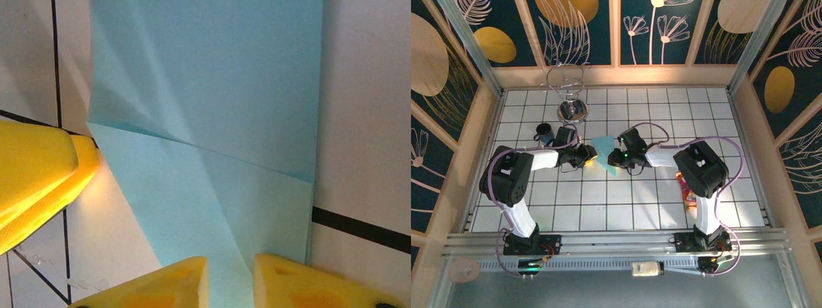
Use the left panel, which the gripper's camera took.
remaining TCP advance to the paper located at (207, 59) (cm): 3
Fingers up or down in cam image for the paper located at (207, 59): up
